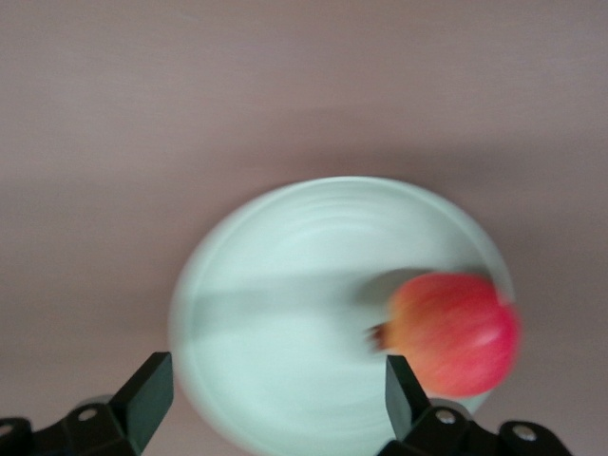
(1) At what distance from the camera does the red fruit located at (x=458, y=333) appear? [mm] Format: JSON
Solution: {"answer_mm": 203}
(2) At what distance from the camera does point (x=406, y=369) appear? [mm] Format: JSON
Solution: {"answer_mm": 133}
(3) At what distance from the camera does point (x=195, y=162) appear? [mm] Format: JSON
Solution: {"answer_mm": 244}
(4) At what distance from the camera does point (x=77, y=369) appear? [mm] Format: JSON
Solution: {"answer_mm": 285}
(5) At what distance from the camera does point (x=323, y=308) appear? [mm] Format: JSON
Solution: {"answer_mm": 264}
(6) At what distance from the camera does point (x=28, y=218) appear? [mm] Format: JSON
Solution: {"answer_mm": 254}
